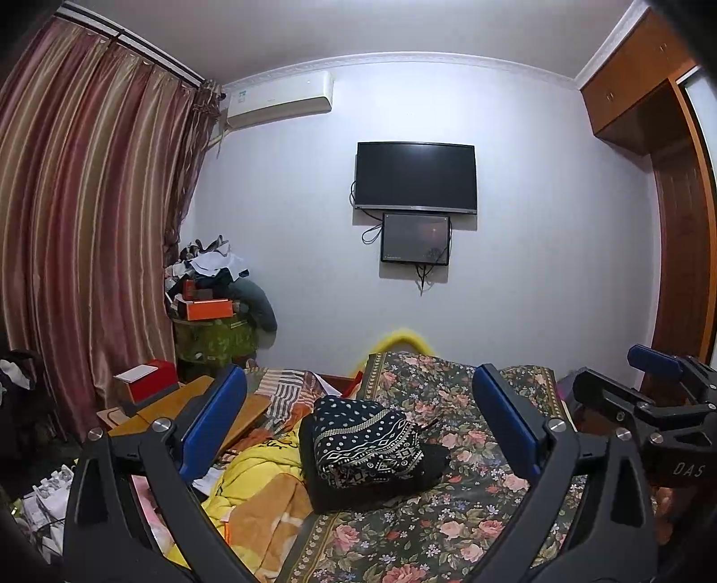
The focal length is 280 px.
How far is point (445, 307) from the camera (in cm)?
160.4
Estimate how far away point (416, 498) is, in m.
0.405
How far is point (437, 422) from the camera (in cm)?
65.1
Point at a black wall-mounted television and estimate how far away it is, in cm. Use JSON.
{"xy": [416, 176], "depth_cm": 150.4}
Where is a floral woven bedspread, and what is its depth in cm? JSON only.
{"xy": [453, 516], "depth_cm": 33.3}
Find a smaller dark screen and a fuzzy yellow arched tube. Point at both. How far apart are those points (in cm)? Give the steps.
Smaller dark screen: at (416, 239), depth ≈ 152.8 cm
Fuzzy yellow arched tube: at (406, 337), depth ≈ 165.1 cm
Gap across the image ≈ 57.3 cm
Depth gap = 165.1 − 152.8 = 12.3 cm
Total distance = √(gap across the image² + depth gap²) = √(57.3² + 12.3²) = 58.6 cm
